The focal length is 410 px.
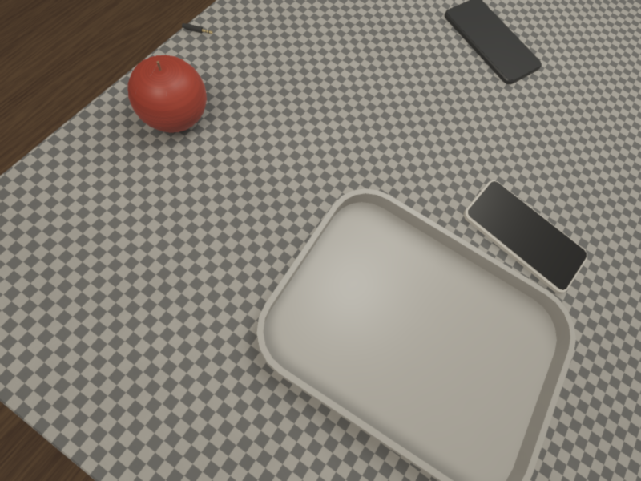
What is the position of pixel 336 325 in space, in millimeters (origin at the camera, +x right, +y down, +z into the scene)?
(17, 86, 421)

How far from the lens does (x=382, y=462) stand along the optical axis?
1.257 feet

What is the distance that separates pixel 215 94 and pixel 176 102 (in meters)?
0.09

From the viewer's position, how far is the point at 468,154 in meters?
0.52

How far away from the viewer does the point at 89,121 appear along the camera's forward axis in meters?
0.47

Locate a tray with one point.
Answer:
(421, 341)

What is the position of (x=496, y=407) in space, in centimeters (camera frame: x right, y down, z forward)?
(17.6, 16.7, 41.1)

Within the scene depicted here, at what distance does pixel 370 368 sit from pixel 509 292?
18.1cm

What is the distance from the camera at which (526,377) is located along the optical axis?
426 millimetres

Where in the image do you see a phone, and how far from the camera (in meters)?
(526,236), 0.479 meters

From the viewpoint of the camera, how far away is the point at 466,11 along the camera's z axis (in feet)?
1.98

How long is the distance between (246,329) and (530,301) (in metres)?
0.31

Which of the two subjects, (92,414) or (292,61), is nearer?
(92,414)

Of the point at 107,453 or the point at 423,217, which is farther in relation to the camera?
the point at 423,217

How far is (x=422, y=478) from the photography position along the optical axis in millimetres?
383

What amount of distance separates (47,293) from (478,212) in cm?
46.6

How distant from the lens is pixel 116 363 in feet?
1.26

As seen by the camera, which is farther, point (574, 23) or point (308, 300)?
point (574, 23)

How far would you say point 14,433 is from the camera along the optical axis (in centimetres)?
99.7
